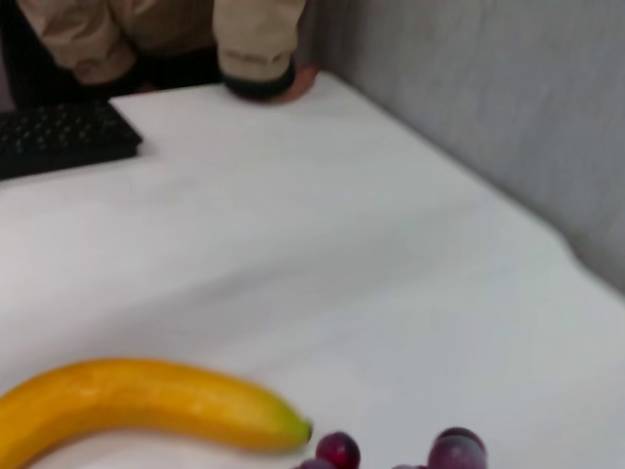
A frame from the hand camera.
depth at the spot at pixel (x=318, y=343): 42.0 centimetres.
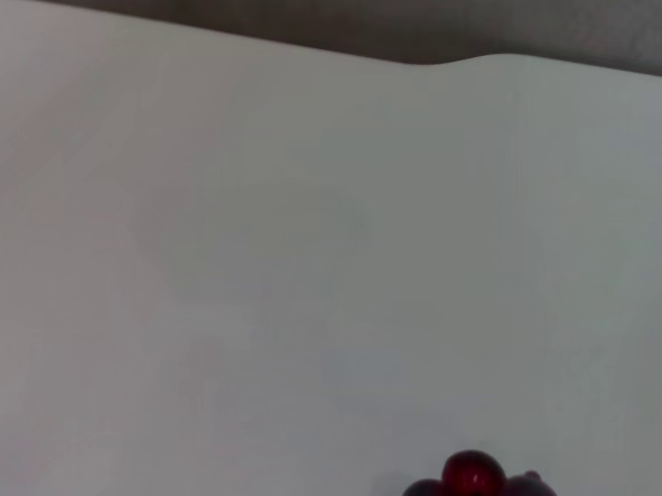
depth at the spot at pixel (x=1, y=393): 26.0 centimetres.
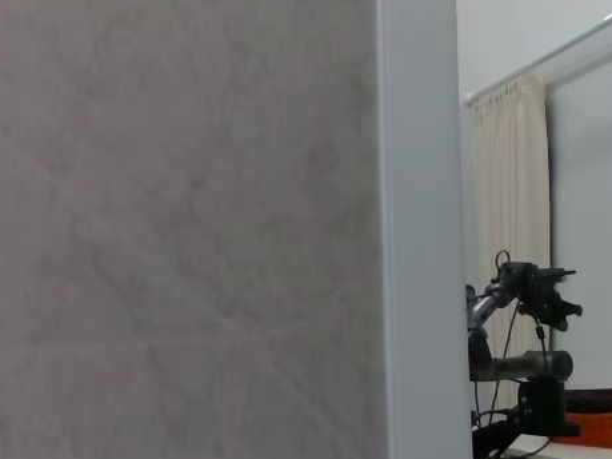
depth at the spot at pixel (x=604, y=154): 275.6 centimetres.
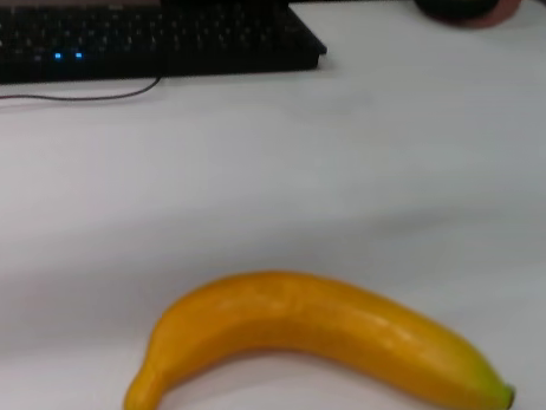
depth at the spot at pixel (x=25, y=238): 43.5 centimetres.
